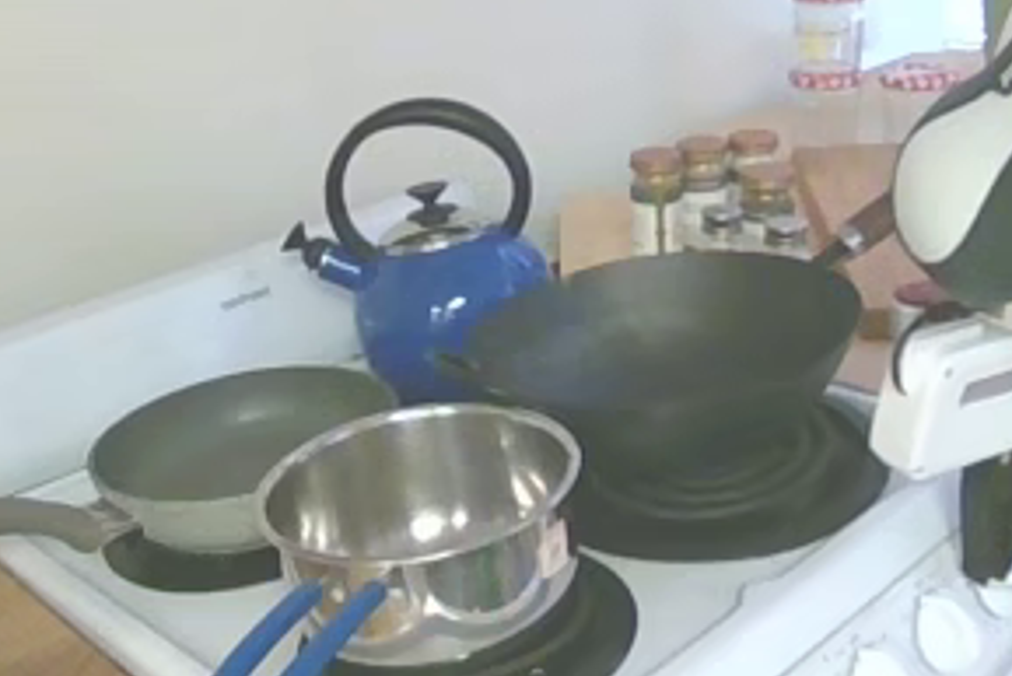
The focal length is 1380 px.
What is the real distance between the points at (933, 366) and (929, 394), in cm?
1.5
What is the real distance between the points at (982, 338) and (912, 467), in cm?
7.8
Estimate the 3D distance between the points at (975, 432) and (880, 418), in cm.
5.3
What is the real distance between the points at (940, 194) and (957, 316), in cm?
14.1
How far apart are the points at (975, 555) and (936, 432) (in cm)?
13.4
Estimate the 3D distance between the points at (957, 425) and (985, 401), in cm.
2.2
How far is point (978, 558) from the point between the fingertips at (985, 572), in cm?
1.6
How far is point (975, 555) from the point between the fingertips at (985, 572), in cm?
1.7
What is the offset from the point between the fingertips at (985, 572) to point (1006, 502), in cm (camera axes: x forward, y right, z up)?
-3.3, 0.2, 4.7
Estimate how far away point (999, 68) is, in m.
0.582
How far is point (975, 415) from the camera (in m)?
0.745
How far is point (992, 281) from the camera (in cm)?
60.5
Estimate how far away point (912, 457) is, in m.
0.731
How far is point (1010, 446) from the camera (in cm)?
78.4
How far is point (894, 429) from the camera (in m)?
0.737
